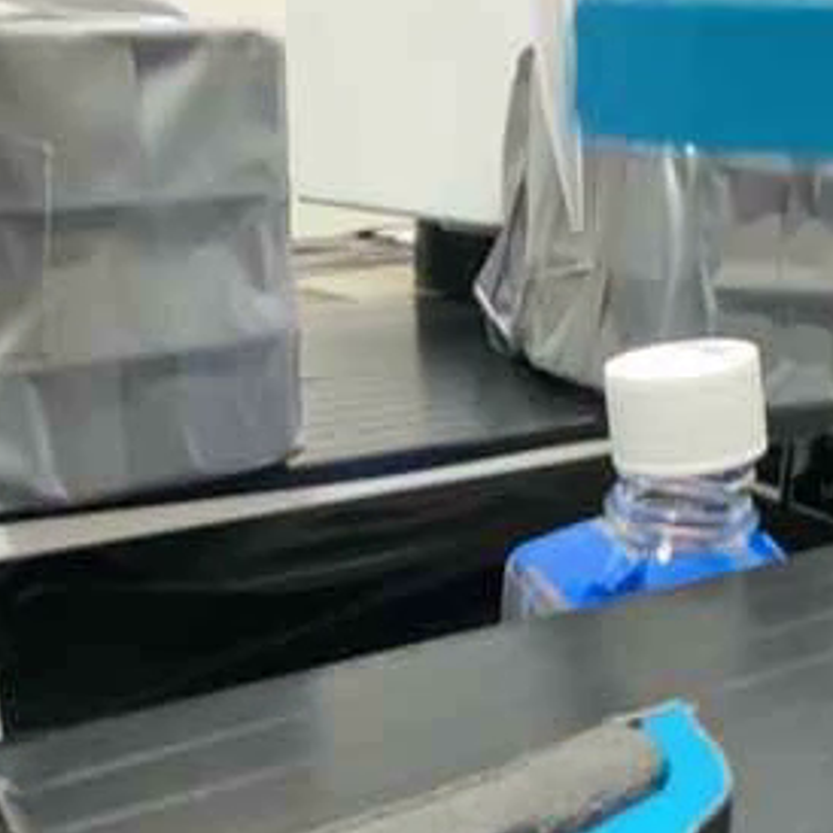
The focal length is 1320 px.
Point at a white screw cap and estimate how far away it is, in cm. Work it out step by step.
Position in the image: (688, 402)
Edge pixels: (608, 416), (762, 399)
Size in the image = √((762 − 608)² + (416 − 399)²) = 155 px
Real size ≈ 3.8 cm
Distance = focal length × real size ÷ size in the image = 1320 × 3.8 ÷ 155 = 32.4 cm
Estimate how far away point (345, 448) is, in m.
0.401
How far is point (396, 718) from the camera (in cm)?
23.8
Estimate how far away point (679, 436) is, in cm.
32.4
